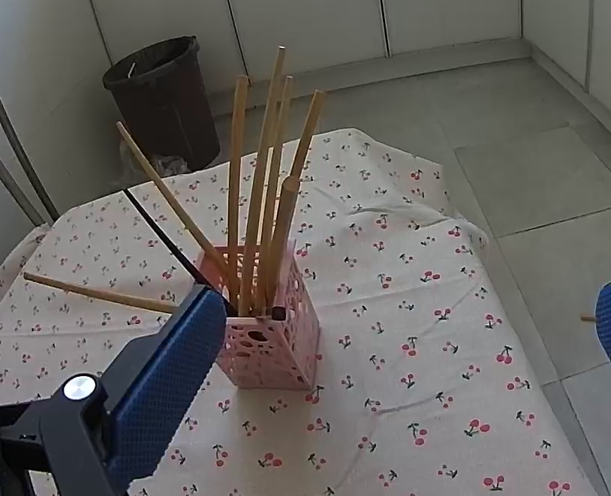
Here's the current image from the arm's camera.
Seen from the camera, point (419, 389) lies at a depth of 13 in.
When point (326, 85) and point (188, 478) are compared by distance to the camera, the closer is point (188, 478).
Between point (257, 220) and point (553, 304), the one closer to the camera is point (257, 220).
The distance from the camera to point (84, 191) is 40 in.
